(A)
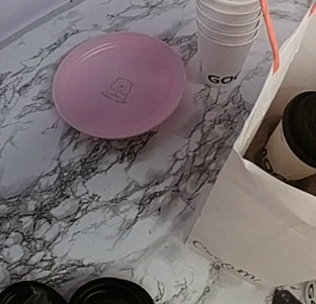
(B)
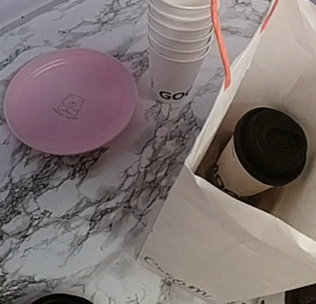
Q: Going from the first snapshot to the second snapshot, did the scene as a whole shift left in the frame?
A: yes
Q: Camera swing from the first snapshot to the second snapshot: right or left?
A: right
